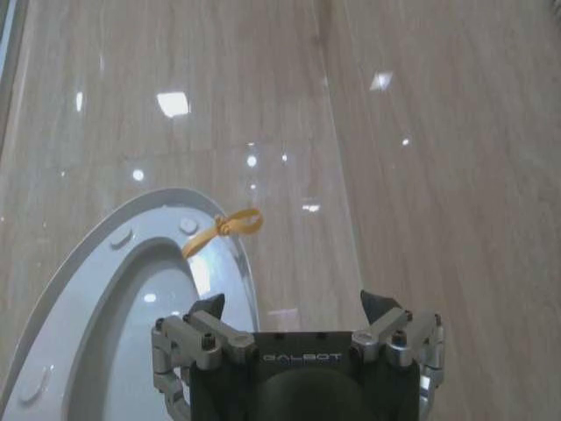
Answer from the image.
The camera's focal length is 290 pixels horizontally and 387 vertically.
Q1. Please compare pixel (423, 64) and pixel (268, 24) and say which is nearer to the camera.
1. pixel (423, 64) 2. pixel (268, 24)
A1. 1. pixel (423, 64)

Q2. Depth comparison between pixel (90, 202) and pixel (188, 23): which is farther?
1. pixel (188, 23) 2. pixel (90, 202)
A2. 1. pixel (188, 23)

Q3. Any idea how far pixel (30, 264) is from pixel (423, 64)?
1. 249.3 centimeters 2. 157.7 centimeters 3. 99.8 centimeters
A3. 3. 99.8 centimeters

Q4. depth from camera for pixel (121, 160)
1. 86.6 centimeters 2. 174.1 centimeters
A4. 1. 86.6 centimeters

Q5. Which is the more distant of pixel (30, 264) and pixel (482, 62)?
1. pixel (30, 264) 2. pixel (482, 62)
A5. 1. pixel (30, 264)

